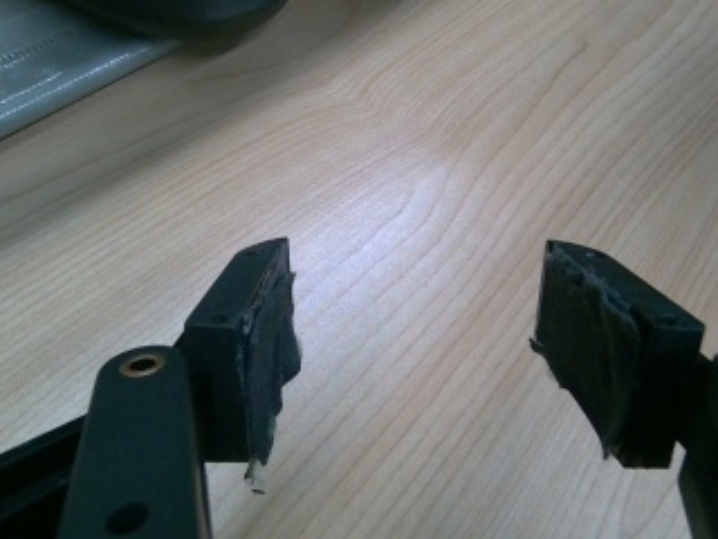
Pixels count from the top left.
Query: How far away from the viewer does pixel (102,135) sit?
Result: around 18 centimetres
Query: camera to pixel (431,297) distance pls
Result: around 18 centimetres
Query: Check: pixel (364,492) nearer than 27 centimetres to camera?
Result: yes
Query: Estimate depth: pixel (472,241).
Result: around 19 centimetres
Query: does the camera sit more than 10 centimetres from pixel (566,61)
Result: yes
